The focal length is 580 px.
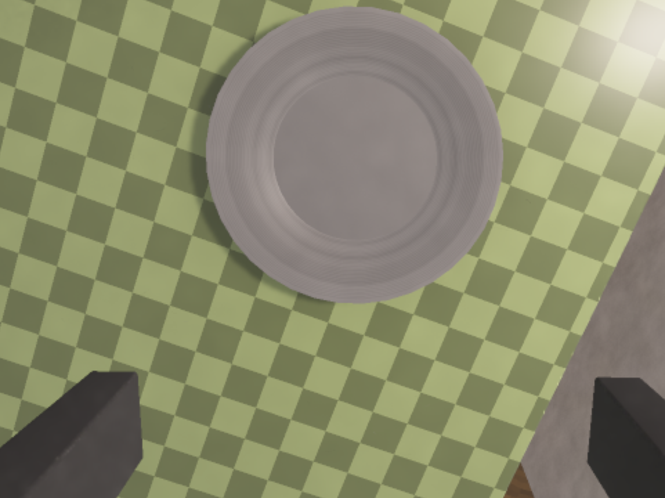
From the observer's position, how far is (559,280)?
43.0 centimetres

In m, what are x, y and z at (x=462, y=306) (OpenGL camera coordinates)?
(0.099, -0.044, -0.440)

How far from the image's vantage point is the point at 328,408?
1.544 ft

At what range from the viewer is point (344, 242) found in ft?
1.406

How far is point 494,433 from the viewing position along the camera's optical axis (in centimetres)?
46.7

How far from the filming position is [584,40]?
15.10 inches

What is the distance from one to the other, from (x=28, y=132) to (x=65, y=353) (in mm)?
170

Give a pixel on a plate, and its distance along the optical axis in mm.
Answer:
[354,155], 412 mm

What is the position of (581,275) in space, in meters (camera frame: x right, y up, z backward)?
(0.187, -0.020, -0.427)

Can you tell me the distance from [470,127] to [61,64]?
287 mm

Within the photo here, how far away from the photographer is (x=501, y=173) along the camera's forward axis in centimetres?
39.3

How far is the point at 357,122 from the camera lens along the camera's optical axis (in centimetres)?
40.6

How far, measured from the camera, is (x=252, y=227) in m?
0.421
